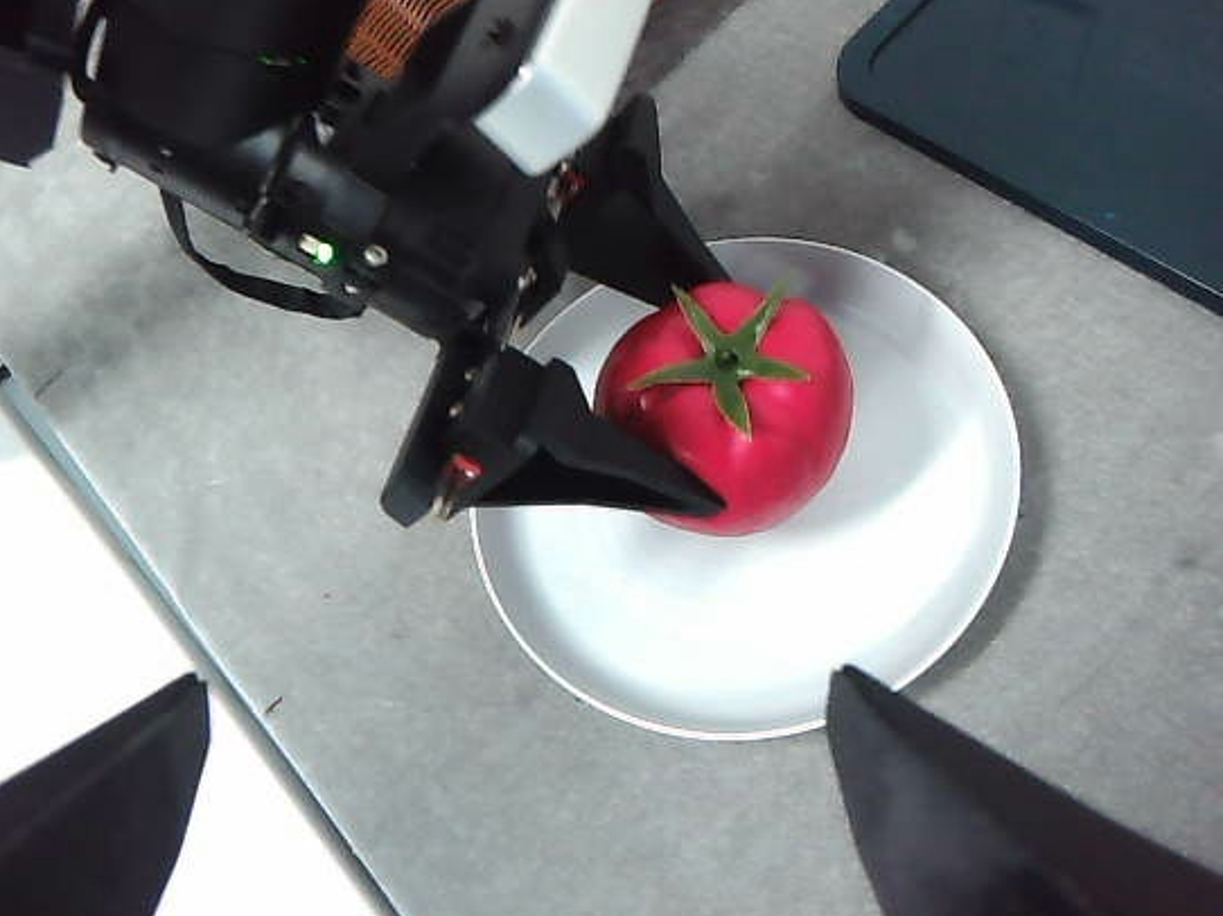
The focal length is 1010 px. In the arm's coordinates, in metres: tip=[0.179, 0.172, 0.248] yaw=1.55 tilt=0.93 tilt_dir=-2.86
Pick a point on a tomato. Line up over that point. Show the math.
Tomato: at (734, 380)
Going straight down, the gripper lands at: (786, 895)
Error right in the image ≈ 0.012 m, after correcting for the viewing angle (in raw pixels, the point is left of the landing spot)
Error up in the image ≈ 0.126 m
Image right, in the arm's axes = (cos(yaw), sin(yaw)) = (cos(1.55), sin(1.55)) = (0.021, 1.000)
Image up, in the arm's axes = (-sin(yaw), cos(yaw)) = (-1.000, 0.021)
Move = error right * image right + error up * image up = 0.012 * (0.021, 1.000) + 0.126 * (-1.000, 0.021) = (-0.126, 0.015) m
Goal = tip + move = (0.179, 0.172) + (-0.126, 0.015) = (0.053, 0.187) m
Length of the move = sqrt((-0.126)^2 + 0.015^2) = 0.127 m
Lined up already (within 0.02 m)? 0.127 >= 0.02, so no
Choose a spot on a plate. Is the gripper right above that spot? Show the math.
Plate: at (693, 635)
Going straight down, the gripper lands at: (786, 895)
Error right in the image ≈ -0.021 m
Error up in the image ≈ 0.082 m
Image right, in the arm's axes = (cos(yaw), sin(yaw)) = (cos(1.55), sin(1.55)) = (0.021, 1.000)
Image up, in the arm's axes = (-sin(yaw), cos(yaw)) = (-1.000, 0.021)
Move = error right * image right + error up * image up = -0.021 * (0.021, 1.000) + 0.082 * (-1.000, 0.021) = (-0.082, -0.019) m
Goal = tip + move = (0.179, 0.172) + (-0.082, -0.019) = (0.097, 0.153) m
Length of the move = sqrt((-0.082)^2 + (-0.019)^2) = 0.084 m
Lined up (within 0.02 m)? 0.084 >= 0.02, so no
